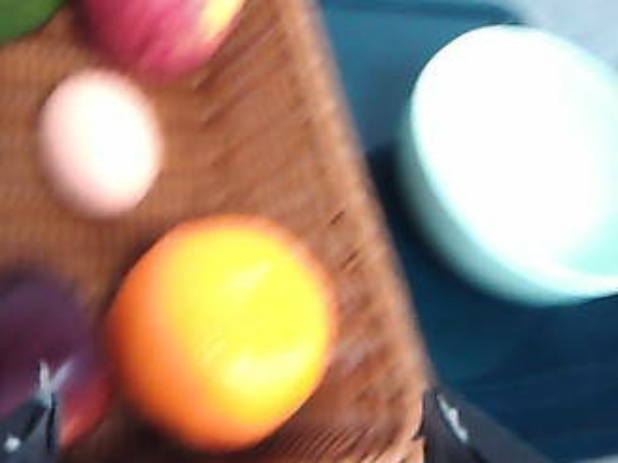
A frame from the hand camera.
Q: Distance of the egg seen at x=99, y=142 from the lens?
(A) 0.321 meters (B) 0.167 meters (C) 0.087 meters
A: A
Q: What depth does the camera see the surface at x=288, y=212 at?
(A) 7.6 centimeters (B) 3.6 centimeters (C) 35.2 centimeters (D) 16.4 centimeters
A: C
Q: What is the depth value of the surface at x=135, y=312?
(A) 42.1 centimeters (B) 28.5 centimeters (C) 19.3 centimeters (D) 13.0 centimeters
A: B
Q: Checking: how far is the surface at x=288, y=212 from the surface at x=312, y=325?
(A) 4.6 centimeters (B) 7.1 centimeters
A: B
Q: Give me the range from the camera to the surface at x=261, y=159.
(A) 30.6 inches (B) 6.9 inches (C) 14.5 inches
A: C
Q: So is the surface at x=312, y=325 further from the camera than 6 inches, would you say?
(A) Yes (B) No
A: A
